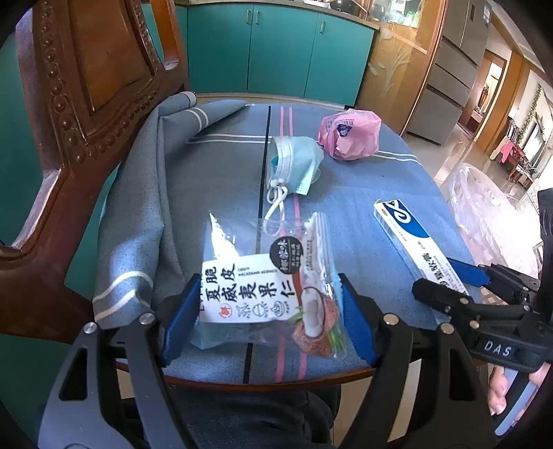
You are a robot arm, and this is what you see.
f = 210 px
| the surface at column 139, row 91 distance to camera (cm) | 16.2 |
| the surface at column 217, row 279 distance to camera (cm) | 9.9 |
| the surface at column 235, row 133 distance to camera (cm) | 27.5 |
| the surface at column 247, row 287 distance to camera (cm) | 9.4 |
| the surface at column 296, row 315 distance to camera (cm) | 8.9 |
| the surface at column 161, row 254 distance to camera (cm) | 13.6 |
